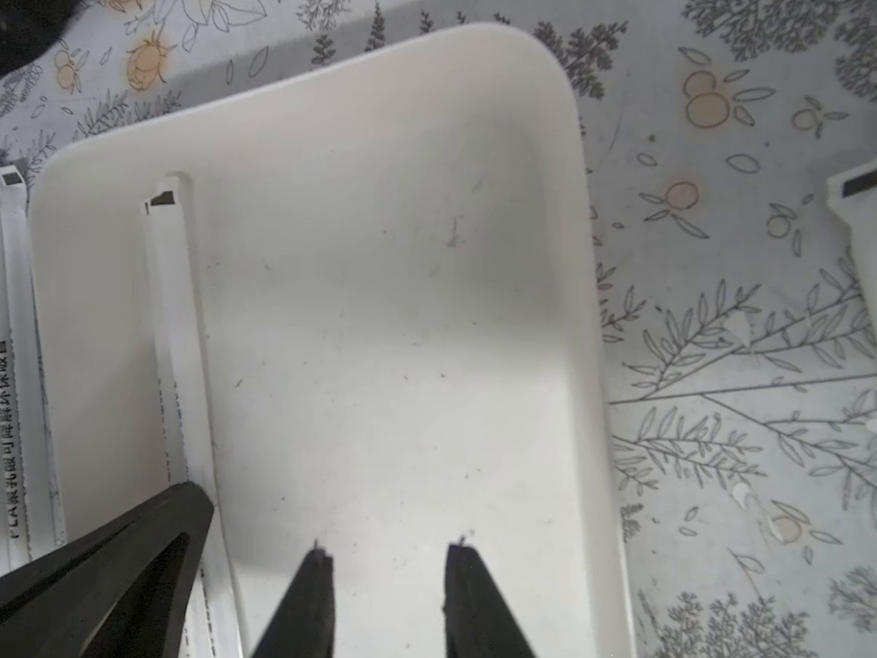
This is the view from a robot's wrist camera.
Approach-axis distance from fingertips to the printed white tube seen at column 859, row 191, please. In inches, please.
About 2.8 inches.
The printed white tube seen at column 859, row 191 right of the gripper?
Yes.
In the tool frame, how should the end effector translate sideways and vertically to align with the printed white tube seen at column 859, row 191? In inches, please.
Right: 5.1 inches, up: 2.0 inches.
